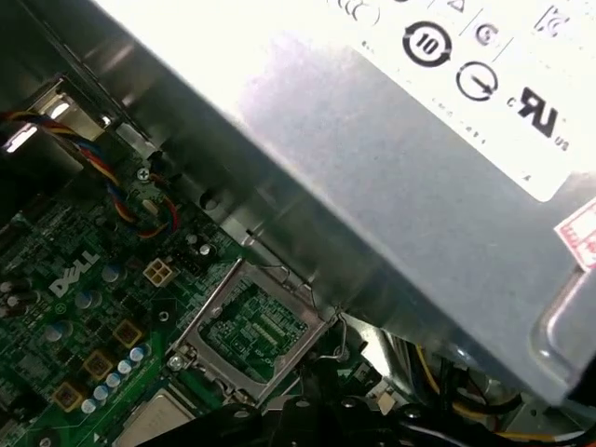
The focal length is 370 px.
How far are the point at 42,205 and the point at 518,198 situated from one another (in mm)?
205

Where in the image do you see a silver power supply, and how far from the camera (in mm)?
(373, 141), 47 mm

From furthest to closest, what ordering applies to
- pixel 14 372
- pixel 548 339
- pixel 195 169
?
pixel 14 372
pixel 195 169
pixel 548 339

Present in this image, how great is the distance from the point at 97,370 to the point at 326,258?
5.50 inches

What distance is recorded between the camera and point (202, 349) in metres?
0.176

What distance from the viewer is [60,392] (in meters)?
0.163

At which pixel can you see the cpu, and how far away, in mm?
(162, 422), 165 mm

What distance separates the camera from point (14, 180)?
0.121 meters

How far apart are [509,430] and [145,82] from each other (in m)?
0.223

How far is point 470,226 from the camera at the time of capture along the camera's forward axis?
0.046m

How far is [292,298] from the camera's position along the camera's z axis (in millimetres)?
180

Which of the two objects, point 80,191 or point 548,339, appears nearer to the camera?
point 548,339

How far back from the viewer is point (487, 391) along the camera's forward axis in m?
0.193

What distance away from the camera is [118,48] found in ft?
0.197

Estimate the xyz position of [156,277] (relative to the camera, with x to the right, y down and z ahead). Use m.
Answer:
(-0.066, 0.023, 0.171)

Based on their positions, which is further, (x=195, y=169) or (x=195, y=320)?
(x=195, y=320)

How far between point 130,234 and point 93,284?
30 millimetres

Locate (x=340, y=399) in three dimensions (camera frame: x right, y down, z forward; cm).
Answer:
(1.3, 5.1, 10.9)

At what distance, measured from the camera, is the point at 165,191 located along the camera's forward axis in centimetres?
18.5
